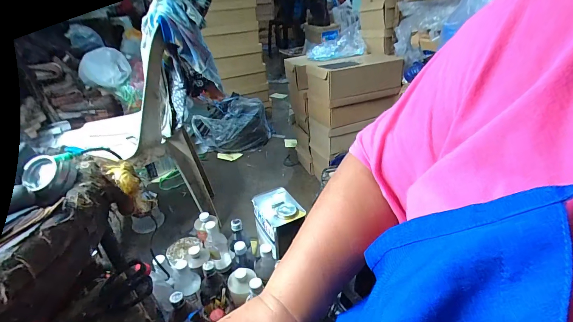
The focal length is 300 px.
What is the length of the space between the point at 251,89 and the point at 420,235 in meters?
1.738

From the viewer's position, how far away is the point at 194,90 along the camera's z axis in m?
0.891

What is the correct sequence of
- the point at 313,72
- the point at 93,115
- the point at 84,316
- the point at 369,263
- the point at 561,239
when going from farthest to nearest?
the point at 93,115 → the point at 313,72 → the point at 84,316 → the point at 369,263 → the point at 561,239

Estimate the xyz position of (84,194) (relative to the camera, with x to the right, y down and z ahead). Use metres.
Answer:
(-0.253, 0.041, 0.371)

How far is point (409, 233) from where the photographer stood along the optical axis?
0.598ft

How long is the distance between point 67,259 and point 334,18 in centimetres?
239.6

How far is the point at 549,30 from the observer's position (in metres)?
0.151

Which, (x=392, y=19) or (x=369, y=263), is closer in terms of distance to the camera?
(x=369, y=263)

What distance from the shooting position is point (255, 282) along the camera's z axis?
67.5 cm

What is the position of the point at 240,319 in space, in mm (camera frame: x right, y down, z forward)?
(-39, 135, 252)

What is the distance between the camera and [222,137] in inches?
59.03

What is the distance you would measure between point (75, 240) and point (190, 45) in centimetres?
56.3

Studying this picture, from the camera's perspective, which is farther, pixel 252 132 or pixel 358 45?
pixel 252 132

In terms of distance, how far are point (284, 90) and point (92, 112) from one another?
1.486 metres

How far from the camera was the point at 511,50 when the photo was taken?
0.163 metres

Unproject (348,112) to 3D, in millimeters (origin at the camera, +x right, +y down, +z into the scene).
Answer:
(227, -176, 1078)

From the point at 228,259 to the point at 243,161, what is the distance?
0.663 metres

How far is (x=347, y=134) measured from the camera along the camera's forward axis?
110.3 cm

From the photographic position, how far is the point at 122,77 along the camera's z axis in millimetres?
1463

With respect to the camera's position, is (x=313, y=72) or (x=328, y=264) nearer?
(x=328, y=264)

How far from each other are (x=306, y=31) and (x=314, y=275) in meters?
2.567

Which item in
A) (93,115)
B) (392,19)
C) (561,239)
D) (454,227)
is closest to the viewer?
(561,239)

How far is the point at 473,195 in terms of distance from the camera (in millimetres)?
168
